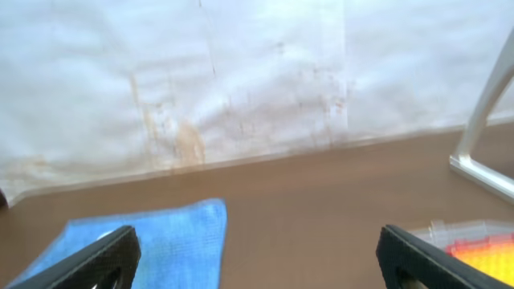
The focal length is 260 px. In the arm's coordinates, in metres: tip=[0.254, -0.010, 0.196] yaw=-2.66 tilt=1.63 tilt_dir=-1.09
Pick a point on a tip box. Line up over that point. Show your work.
Tip box: pixel (474, 246)
Going straight down, the gripper lands: below the picture
Offset right in the picture ≈ 0.193 m
Offset up in the picture ≈ 0.132 m
Picture right, in the arm's axes = (cos(yaw), sin(yaw)) = (cos(-2.66), sin(-2.66)) = (-0.886, -0.463)
Picture up, in the arm's axes = (-sin(yaw), cos(yaw)) = (0.463, -0.886)
Move = offset right · picture right + offset up · picture up = 0.193 · (-0.886, -0.463) + 0.132 · (0.463, -0.886) = (-0.110, -0.206) m
New position = tip + move = (0.254, -0.010) + (-0.110, -0.206) = (0.144, -0.216) m
Length of the move = √((-0.110)² + (-0.206)²) = 0.234 m
Lined up already (within 0.02 m)? 0.234 ≥ 0.02, so no
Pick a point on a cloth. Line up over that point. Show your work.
Cloth: pixel (161, 240)
Going straight down, the gripper lands: below the picture
Offset right in the picture ≈ -0.184 m
Offset up in the picture ≈ 0.227 m
Picture right, in the arm's axes = (cos(yaw), sin(yaw)) = (cos(-2.66), sin(-2.66)) = (-0.886, -0.463)
Picture up, in the arm's axes = (-sin(yaw), cos(yaw)) = (0.463, -0.886)
Move = offset right · picture right + offset up · picture up = -0.184 · (-0.886, -0.463) + 0.227 · (0.463, -0.886) = (0.268, -0.116) m
New position = tip + move = (0.254, -0.010) + (0.268, -0.116) = (0.522, -0.126) m
Length of the move = √(0.268² + (-0.116)²) = 0.292 m
Lined up already (within 0.02 m)? 0.292 ≥ 0.02, so no
